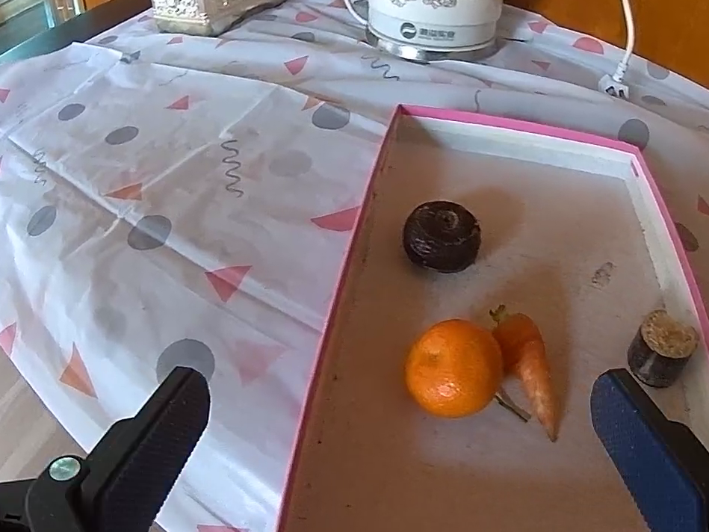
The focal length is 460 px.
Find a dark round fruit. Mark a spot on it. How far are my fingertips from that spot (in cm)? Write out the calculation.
Where the fingertips would meet: pixel (397, 355), depth ≈ 13.1 cm
Dark round fruit: pixel (441, 235), depth ≈ 23.9 cm
Ahead = object depth - fingertip depth = 23.9 - 13.1 = 10.8 cm
Right of the fingertips ≈ 2.3 cm
Down from the fingertips ≈ -3.5 cm
Total distance = sqrt(ahead^2 + right^2 + down^2) = sqrt(10.8^2 + 2.3^2 + (-3.5)^2) = 11.6 cm
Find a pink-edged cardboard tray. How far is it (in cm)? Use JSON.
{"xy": [409, 509], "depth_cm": 16.0}
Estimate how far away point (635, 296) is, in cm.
24.7
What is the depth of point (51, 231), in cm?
25.1
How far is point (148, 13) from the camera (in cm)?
57.7
